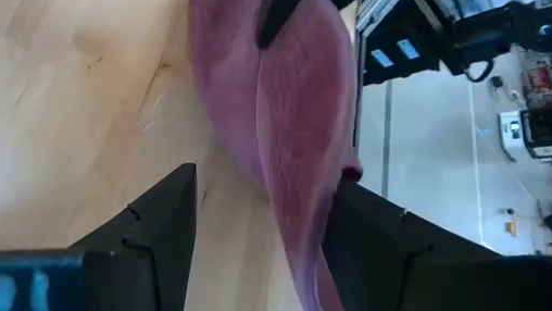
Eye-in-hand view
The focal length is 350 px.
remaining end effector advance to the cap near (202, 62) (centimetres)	10.5
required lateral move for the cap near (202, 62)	left
